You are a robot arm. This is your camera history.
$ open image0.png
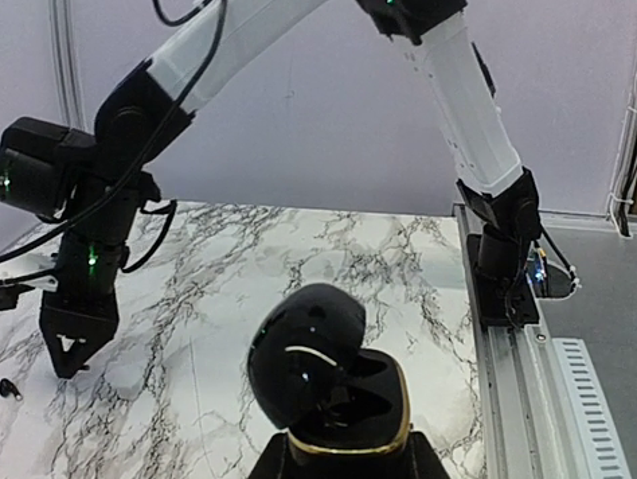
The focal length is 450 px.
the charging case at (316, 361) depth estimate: 8 centimetres.
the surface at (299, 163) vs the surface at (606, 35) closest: The surface at (606, 35).
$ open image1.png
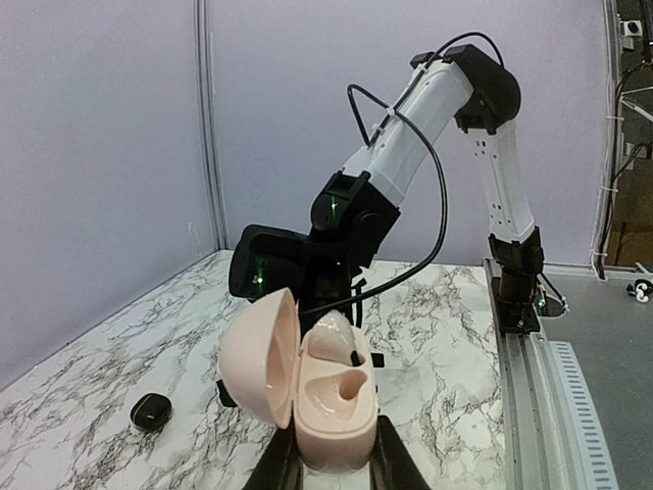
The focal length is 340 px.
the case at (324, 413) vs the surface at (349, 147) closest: The case at (324, 413).
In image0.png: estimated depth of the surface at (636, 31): 53 centimetres.
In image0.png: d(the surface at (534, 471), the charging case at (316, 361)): 32 centimetres.
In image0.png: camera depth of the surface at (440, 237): 64 centimetres.
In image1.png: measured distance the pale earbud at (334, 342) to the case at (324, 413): 2 centimetres.
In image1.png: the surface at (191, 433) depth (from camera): 34 centimetres.
